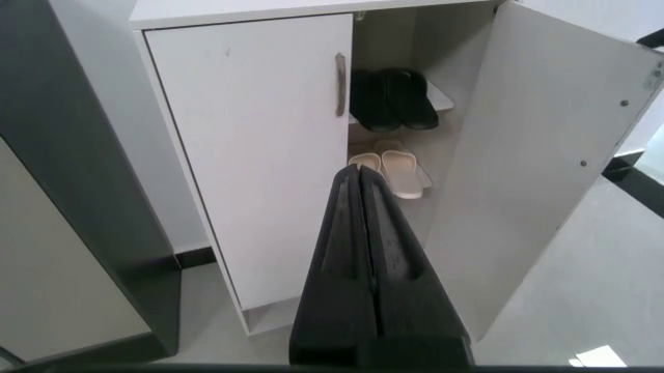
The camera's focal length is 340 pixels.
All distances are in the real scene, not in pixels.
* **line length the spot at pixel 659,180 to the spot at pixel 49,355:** 206.7 cm
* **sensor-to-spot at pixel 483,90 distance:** 65.9 cm
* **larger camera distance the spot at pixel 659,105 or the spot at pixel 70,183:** the spot at pixel 659,105
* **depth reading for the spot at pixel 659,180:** 134.2 cm
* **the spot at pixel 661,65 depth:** 39.5 cm
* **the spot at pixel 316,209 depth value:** 63.6 cm
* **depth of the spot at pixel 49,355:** 72.1 cm
